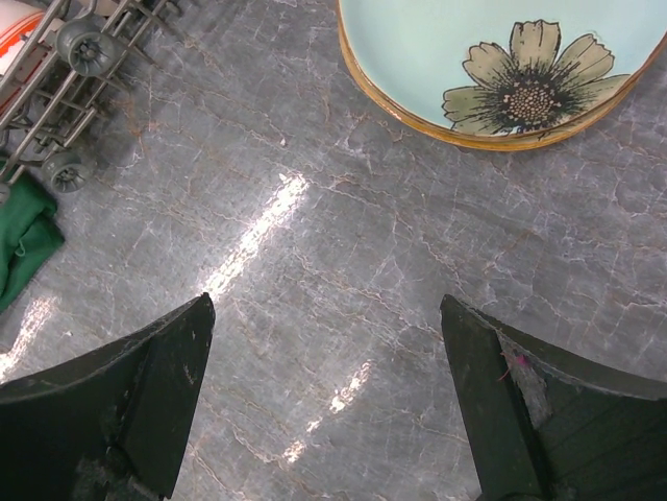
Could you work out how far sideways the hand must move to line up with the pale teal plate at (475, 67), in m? right: 0.095 meters
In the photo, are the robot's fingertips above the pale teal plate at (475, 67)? no
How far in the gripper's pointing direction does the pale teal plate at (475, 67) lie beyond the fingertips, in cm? 17.5 centimeters
